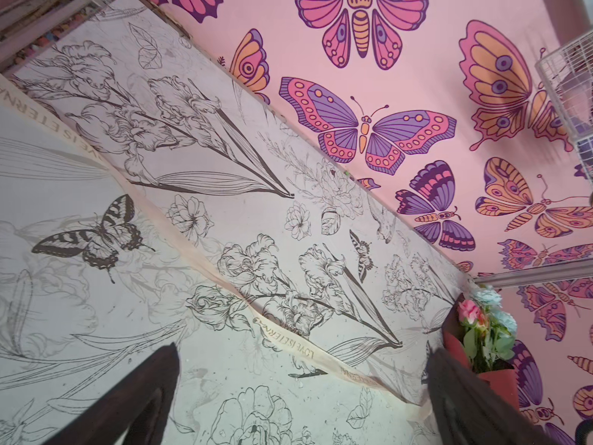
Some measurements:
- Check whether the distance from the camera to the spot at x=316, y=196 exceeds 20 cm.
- Yep.
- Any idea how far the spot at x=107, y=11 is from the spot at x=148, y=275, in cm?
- Best guess: 32.5 cm.
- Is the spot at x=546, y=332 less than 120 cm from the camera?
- Yep.
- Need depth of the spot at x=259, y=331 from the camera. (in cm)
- Close to 32.8 cm.
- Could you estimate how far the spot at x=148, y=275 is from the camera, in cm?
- It's about 27.1 cm away.
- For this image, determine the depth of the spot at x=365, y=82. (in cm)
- The spot at x=365, y=82 sits about 43.2 cm away.
